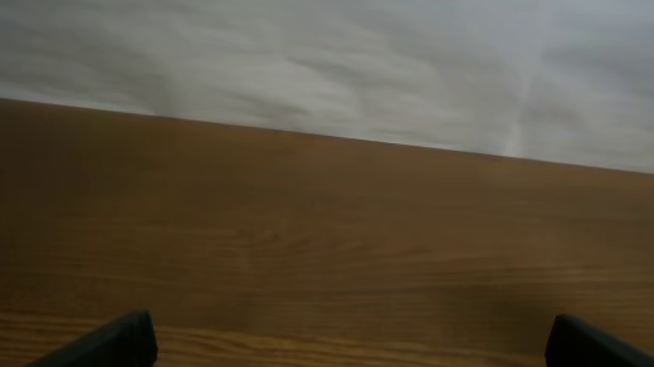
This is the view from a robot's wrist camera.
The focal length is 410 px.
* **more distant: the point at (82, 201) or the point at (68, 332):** point at (82, 201)
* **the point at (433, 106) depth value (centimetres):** 62.1
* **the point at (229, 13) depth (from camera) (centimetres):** 57.4
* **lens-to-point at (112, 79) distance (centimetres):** 63.2
